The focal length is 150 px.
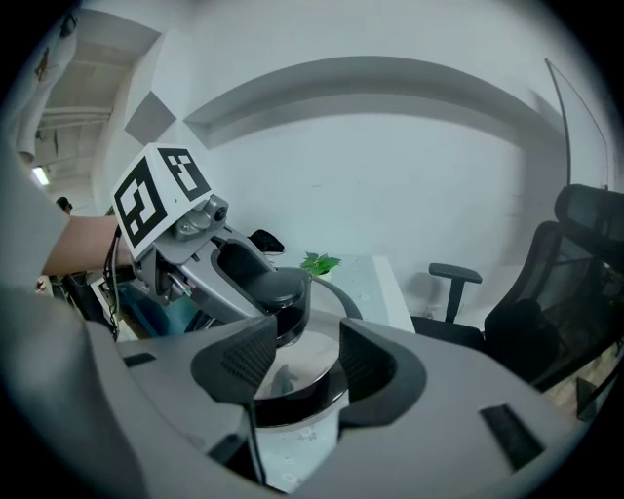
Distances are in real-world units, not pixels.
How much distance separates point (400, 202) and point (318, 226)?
36.7cm

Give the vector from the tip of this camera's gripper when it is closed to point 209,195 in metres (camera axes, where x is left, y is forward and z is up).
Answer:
(0.094, 0.019, 0.104)

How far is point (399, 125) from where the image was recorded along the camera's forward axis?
16.75 inches

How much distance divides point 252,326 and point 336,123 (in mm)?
684

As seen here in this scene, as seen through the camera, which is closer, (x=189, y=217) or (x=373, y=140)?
(x=189, y=217)

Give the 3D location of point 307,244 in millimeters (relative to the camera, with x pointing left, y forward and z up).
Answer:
(15, 703, 11)

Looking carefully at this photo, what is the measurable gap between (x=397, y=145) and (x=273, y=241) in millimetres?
679

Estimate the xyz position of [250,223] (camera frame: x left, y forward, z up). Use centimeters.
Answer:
(31.5, 73.1, 11.9)

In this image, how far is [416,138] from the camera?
1.406ft

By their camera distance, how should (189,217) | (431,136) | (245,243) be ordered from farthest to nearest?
1. (431,136)
2. (245,243)
3. (189,217)

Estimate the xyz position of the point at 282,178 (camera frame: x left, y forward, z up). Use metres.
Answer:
(0.126, 0.613, 0.300)

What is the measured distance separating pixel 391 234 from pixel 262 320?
64.0 centimetres

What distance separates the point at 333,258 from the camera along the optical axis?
0.418m

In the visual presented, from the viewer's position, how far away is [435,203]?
502 mm

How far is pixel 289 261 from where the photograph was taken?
0.590 metres

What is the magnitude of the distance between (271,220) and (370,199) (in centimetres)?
45.9

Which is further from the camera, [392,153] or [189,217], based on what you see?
[392,153]

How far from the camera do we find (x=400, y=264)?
0.638 metres

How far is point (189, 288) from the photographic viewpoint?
0.339 ft

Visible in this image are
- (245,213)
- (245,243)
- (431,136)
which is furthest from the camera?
(245,213)

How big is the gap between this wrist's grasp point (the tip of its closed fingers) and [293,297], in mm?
40

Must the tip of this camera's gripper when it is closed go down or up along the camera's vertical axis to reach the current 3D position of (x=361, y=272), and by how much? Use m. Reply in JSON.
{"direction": "down", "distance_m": 0.034}

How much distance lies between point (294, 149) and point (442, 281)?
0.962m

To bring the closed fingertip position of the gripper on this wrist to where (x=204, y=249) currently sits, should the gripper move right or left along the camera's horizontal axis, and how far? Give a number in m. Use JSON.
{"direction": "left", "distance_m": 0.094}

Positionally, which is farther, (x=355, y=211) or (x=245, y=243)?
(x=355, y=211)

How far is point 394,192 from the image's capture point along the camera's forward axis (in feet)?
1.749

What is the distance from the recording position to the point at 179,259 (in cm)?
9.1
